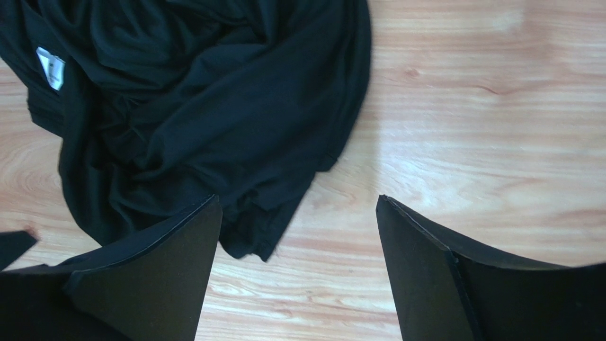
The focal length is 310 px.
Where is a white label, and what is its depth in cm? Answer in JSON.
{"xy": [49, 68], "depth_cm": 22.5}
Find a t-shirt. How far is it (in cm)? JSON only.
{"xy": [199, 107], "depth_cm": 18.5}
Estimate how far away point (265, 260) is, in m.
0.257
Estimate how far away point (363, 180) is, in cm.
23.6
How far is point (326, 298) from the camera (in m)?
0.262
